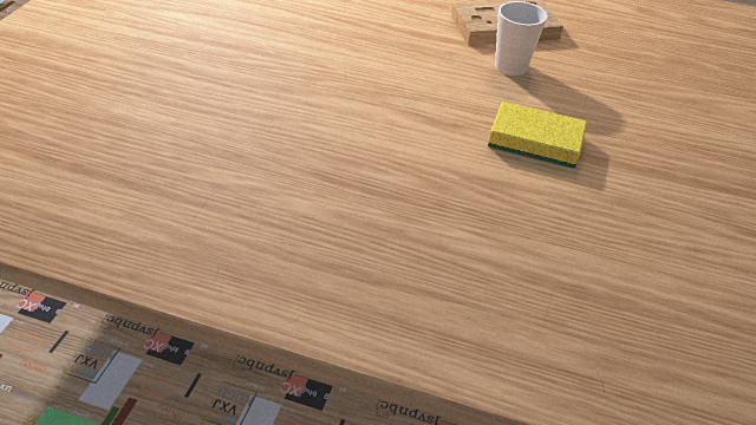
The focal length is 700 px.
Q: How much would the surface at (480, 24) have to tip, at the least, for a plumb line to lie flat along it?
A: roughly 85 deg
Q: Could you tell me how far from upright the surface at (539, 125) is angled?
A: roughly 90 deg
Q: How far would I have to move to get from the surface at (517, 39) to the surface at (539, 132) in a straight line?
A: roughly 17.1 cm
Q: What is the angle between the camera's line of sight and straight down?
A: roughly 46 deg
